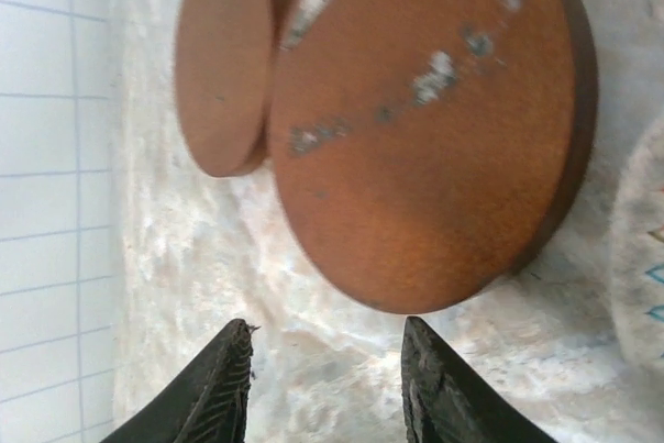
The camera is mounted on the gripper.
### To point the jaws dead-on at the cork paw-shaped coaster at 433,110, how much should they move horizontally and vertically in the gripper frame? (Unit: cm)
2.5 cm to the right and 4.4 cm up should do it.

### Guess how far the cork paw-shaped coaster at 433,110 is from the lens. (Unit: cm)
Maybe 10.1 cm.

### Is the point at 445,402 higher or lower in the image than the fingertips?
The point at 445,402 is lower in the image.

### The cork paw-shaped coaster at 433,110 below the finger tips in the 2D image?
No.

